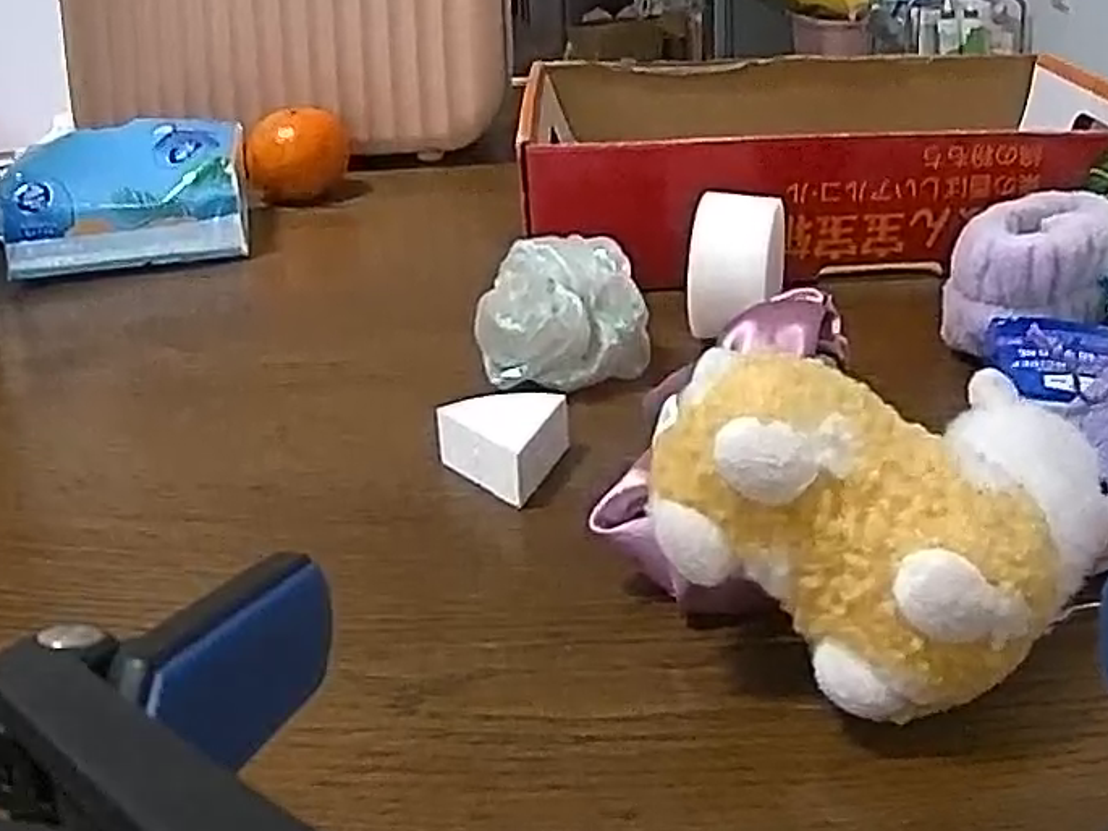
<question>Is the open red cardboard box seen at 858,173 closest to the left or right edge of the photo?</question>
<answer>right</answer>
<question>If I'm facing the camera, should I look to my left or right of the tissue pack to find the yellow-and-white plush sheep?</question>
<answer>left</answer>
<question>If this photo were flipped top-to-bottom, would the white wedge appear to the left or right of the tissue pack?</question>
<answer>right</answer>
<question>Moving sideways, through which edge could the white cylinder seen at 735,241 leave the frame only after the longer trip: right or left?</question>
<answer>left</answer>
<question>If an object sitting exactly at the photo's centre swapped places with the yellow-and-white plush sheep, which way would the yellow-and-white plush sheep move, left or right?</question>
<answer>left</answer>
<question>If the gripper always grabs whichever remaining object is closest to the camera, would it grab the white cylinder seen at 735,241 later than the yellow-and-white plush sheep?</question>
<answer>yes</answer>
